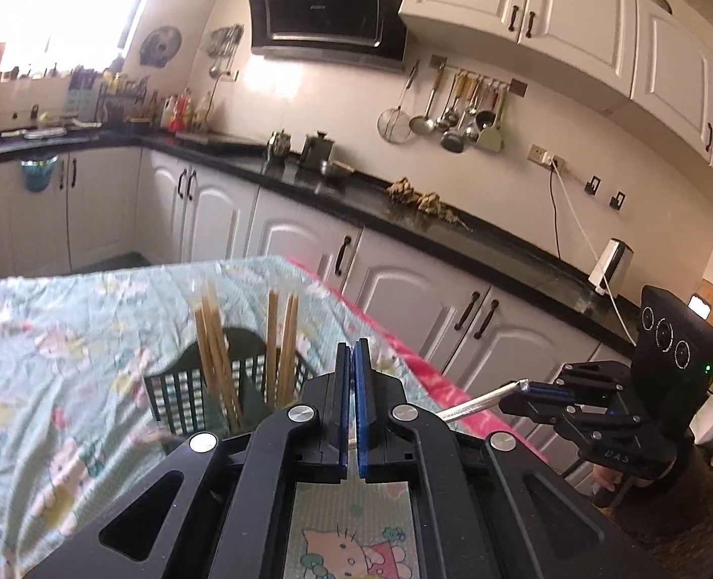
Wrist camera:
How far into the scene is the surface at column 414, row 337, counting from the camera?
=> 92 cm
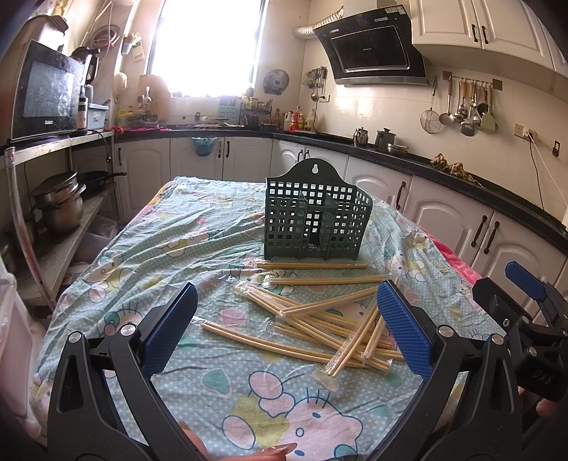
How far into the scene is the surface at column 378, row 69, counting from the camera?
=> 119 cm
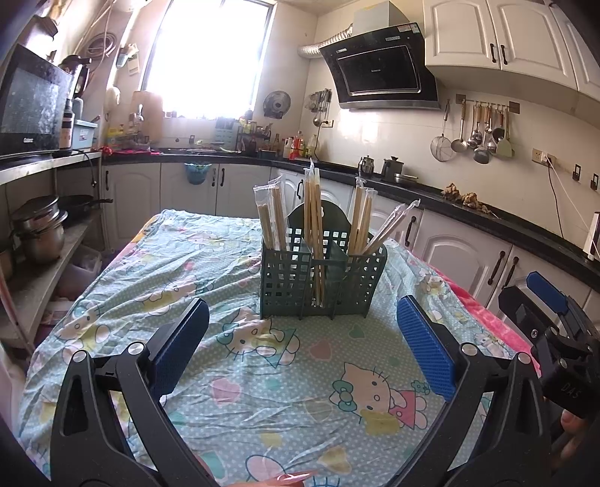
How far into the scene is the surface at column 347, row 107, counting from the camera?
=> 168 cm
